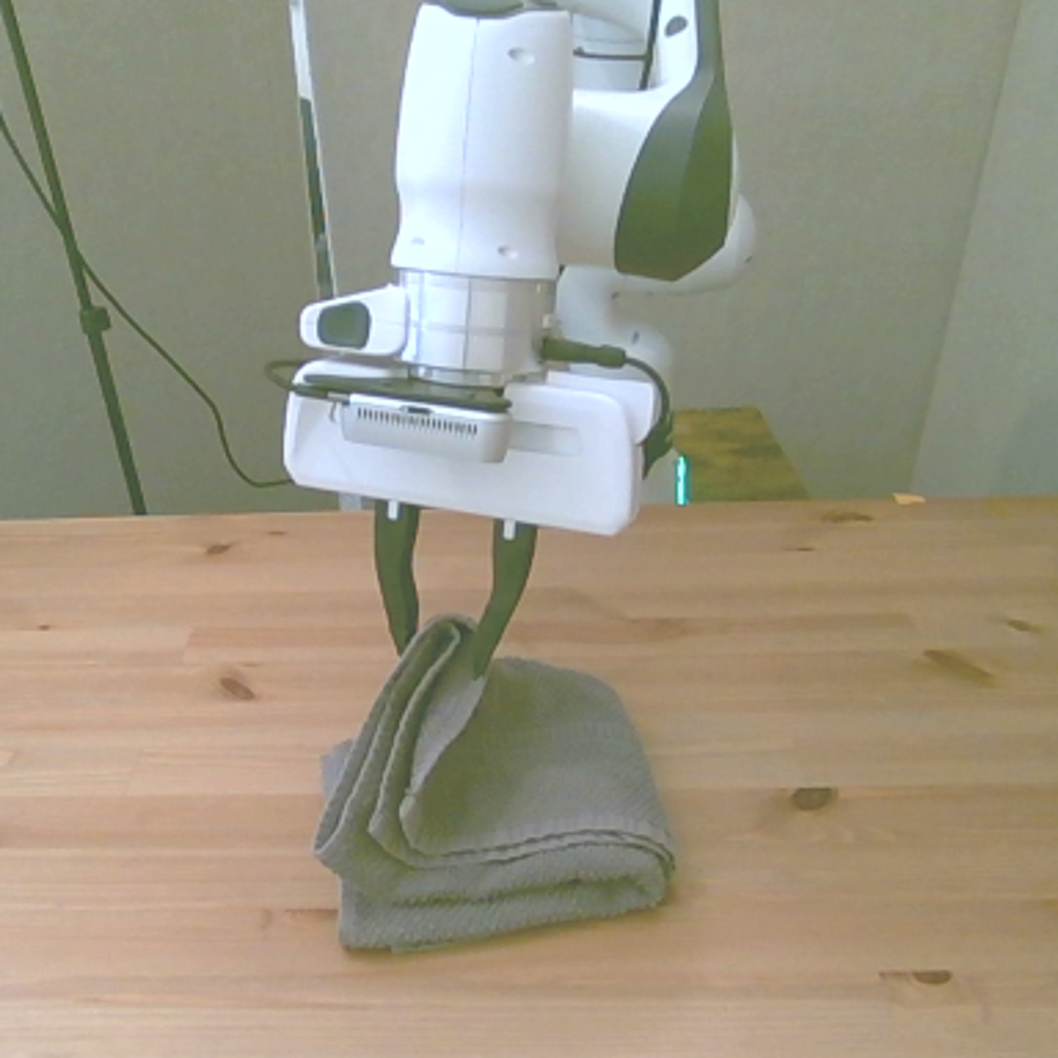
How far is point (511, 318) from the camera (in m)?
0.531
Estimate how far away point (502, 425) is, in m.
0.563
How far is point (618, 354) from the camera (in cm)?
54.3
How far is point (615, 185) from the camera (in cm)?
56.7
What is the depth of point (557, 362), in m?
0.556
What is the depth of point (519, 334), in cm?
53.7
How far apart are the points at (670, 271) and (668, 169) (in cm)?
5.8
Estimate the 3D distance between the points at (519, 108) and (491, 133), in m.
0.017
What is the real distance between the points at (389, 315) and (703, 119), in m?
0.197
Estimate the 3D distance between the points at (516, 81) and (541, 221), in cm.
6.5
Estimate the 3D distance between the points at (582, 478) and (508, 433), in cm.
4.6
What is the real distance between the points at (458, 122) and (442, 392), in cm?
12.8
